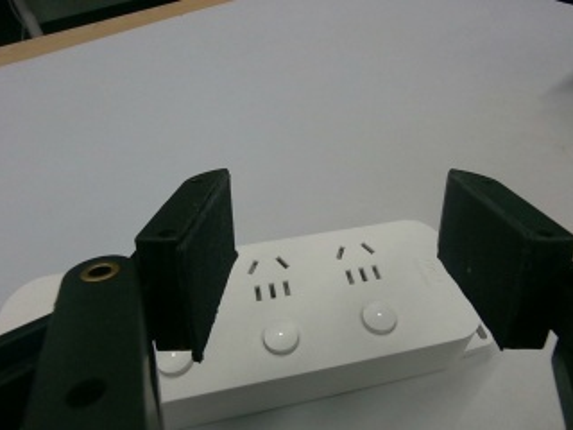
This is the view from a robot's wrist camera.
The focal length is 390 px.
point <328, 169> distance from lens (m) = 0.278
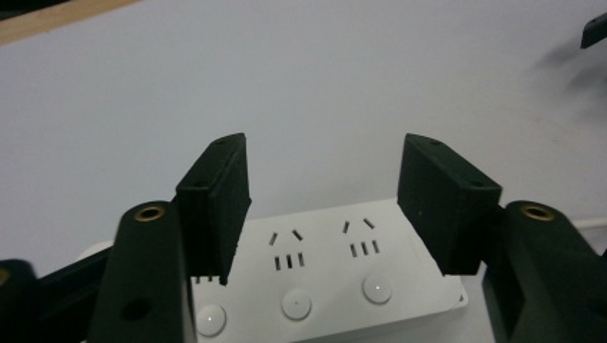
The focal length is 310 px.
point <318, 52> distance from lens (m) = 0.333
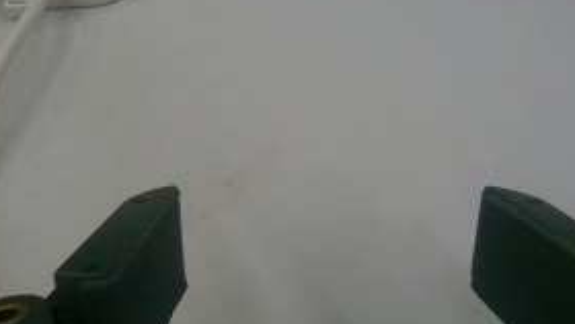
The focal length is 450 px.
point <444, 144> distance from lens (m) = 0.187
